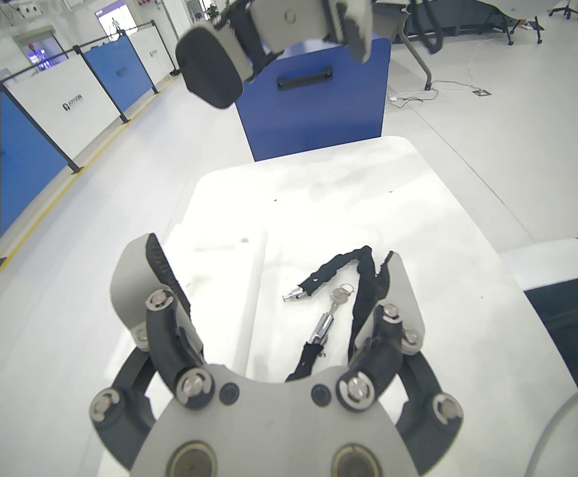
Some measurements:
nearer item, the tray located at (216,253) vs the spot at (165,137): tray located at (216,253)
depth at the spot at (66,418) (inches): 33.2
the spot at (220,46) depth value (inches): 6.1
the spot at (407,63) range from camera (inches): 95.9
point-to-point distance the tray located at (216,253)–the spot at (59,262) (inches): 76.1
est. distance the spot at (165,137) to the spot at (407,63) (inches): 121.1
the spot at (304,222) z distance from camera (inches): 17.7
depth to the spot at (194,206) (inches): 22.5
